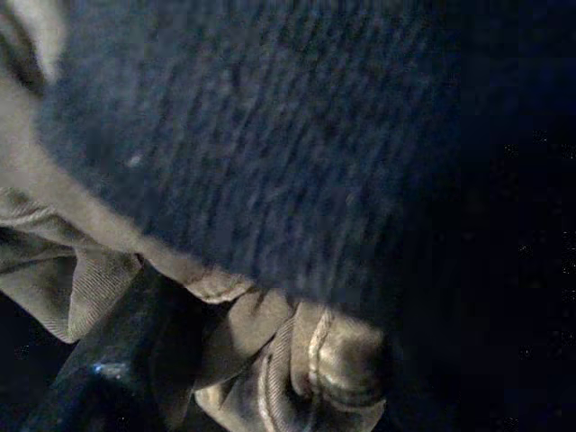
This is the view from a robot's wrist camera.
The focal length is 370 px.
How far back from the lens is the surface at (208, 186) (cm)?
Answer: ~5.4 centimeters
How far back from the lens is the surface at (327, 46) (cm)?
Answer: ~5.1 centimeters
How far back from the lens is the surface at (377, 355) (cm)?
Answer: ~6.8 centimeters
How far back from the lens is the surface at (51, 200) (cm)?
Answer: ~6.6 centimeters
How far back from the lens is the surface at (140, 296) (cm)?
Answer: ~6.6 centimeters
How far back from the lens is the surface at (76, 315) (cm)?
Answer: ~9.4 centimeters
